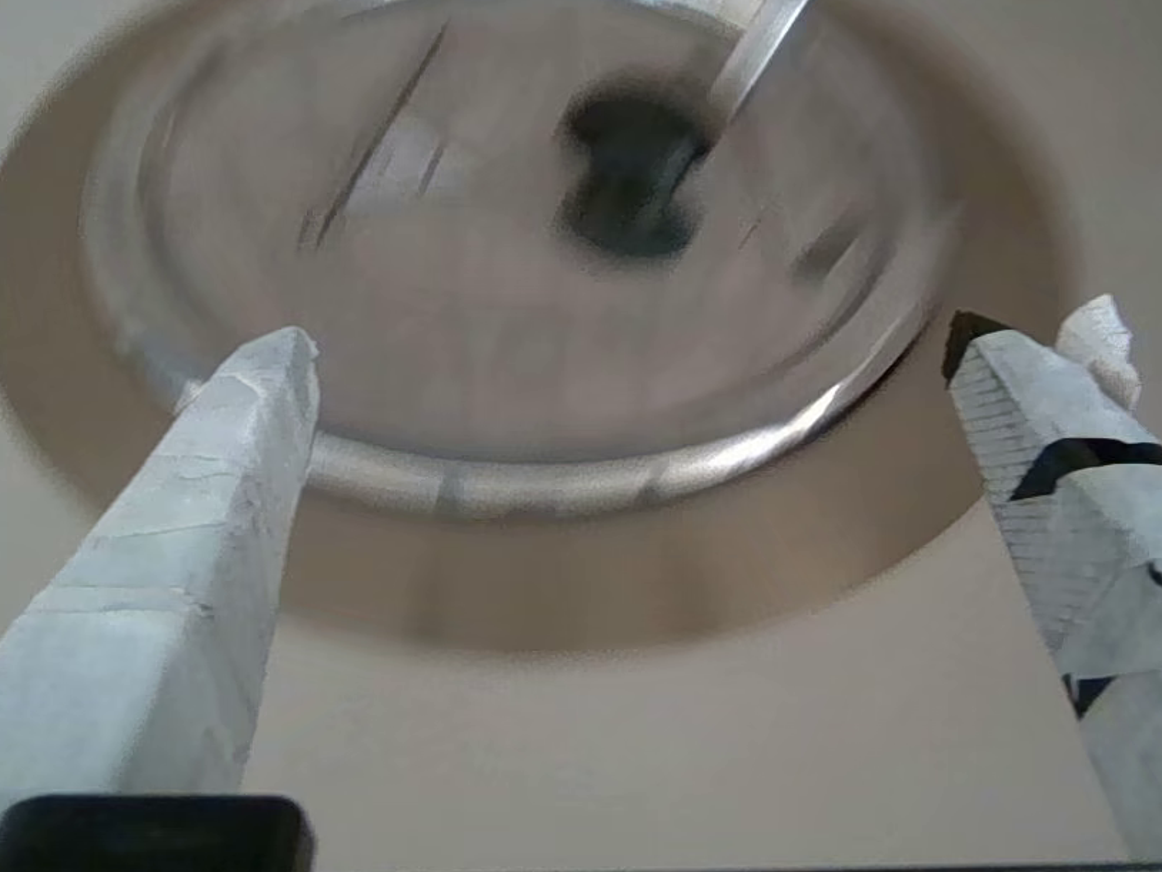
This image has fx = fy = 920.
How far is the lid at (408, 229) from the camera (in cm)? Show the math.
Actual size: about 23.9 cm
Endpoints: (86, 243), (941, 206)
Size in the image = sqrt((941 - 86)^2 + (243 - 206)^2) = 856 px
Depth = focal length * actual size / size in the image = 920 * 23.9 / 856 = 25.7 cm
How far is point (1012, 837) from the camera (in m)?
0.162
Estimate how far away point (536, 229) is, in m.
0.260
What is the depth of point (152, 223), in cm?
25.7
